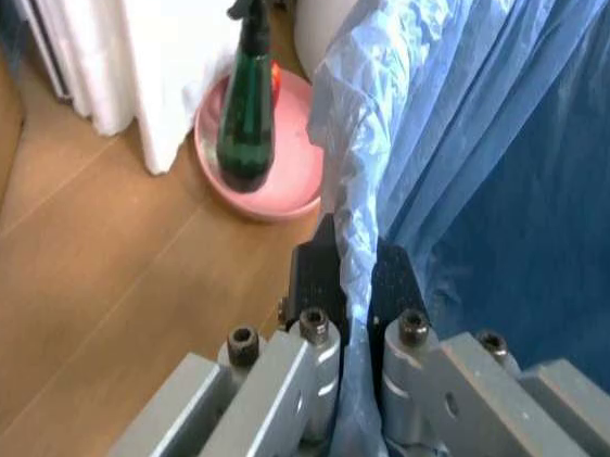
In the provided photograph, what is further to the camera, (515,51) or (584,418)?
(515,51)

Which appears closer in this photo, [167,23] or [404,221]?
[404,221]

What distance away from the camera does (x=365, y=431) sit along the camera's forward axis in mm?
92

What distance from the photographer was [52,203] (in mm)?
434

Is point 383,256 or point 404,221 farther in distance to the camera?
point 404,221

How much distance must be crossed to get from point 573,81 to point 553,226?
68 millimetres

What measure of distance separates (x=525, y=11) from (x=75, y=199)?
0.48m

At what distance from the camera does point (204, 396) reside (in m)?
0.08

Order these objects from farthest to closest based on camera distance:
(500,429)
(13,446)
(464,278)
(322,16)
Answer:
(322,16)
(13,446)
(464,278)
(500,429)

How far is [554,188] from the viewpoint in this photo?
8.18 inches

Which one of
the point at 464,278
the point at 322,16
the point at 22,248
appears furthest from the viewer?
the point at 322,16

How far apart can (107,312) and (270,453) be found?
39.8 centimetres

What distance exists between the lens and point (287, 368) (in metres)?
0.08

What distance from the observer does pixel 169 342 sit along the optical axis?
0.40 m

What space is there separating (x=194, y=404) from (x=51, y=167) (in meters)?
0.49

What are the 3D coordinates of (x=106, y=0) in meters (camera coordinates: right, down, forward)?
(-0.202, -0.174, 0.367)

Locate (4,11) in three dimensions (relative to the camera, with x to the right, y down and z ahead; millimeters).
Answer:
(-418, -227, 506)

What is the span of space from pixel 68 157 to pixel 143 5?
0.21 m

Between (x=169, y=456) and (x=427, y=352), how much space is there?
0.06 m

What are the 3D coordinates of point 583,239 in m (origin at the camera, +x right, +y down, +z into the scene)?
(0.168, 0.005, 0.207)

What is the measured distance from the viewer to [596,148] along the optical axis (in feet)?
0.62

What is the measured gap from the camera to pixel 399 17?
0.12 metres

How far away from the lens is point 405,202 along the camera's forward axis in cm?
20.5
